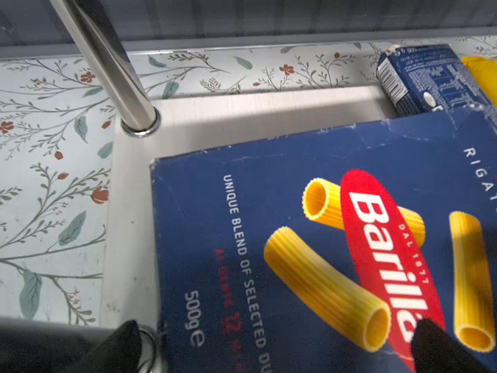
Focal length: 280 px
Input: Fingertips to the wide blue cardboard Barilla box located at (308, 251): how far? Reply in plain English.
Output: Something like 3.3 centimeters.
